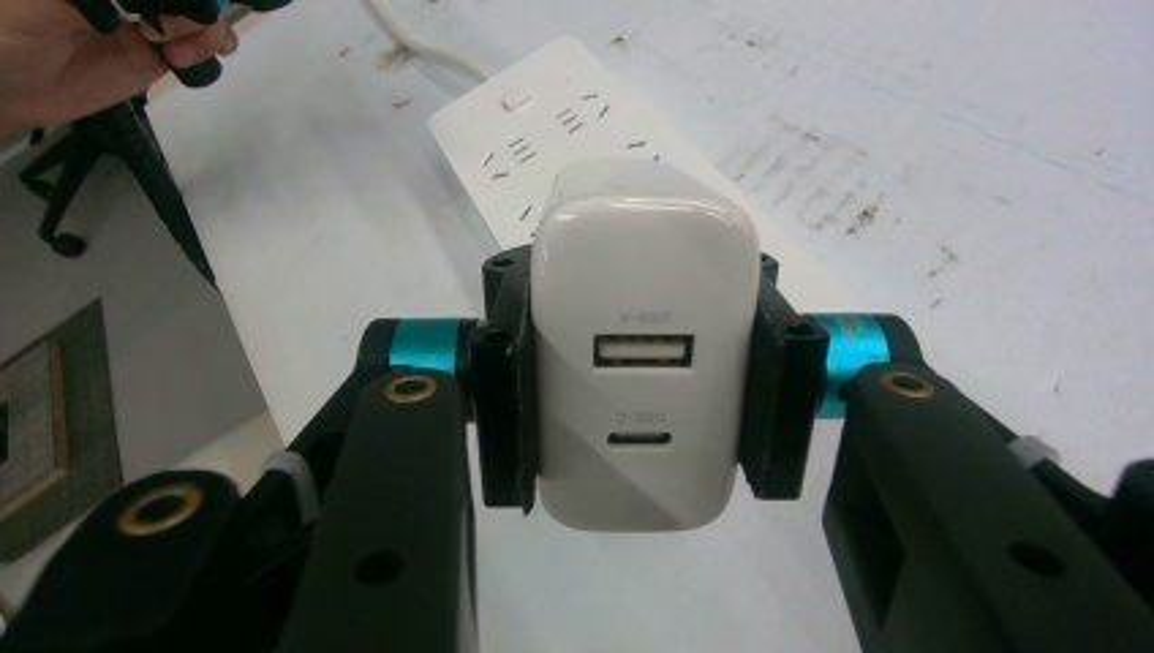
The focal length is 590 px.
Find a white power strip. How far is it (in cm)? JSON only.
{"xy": [553, 115], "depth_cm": 26.8}
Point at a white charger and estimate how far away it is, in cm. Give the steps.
Location: (646, 254)
Opposite edges: (537, 345), (747, 345)
Apparent size = 747 - 537 = 210 px
Actual size ≈ 3.3 cm
Distance = focal length × actual size / apparent size = 590 × 3.3 / 210 = 9.3 cm
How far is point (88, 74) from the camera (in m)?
0.299
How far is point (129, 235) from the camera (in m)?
1.746
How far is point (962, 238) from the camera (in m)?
0.215
